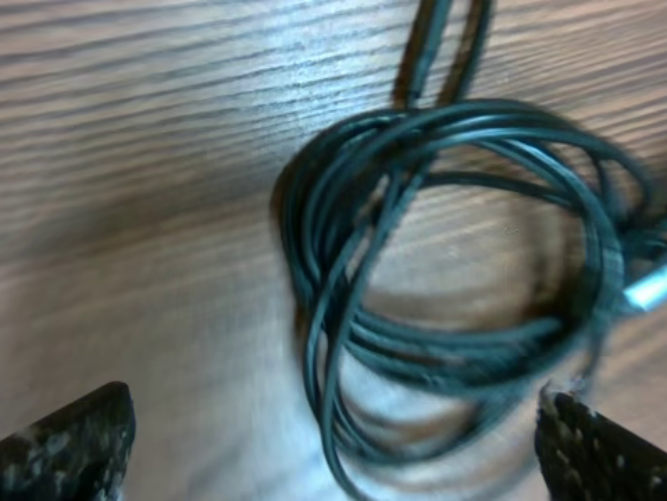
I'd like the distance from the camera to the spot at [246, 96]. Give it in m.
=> around 0.139 m
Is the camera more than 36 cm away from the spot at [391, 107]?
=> no
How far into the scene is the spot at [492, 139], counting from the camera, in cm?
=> around 13.0 cm
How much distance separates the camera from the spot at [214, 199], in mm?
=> around 143 mm
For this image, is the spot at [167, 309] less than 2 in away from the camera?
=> no
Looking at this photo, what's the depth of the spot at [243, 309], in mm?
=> around 151 mm
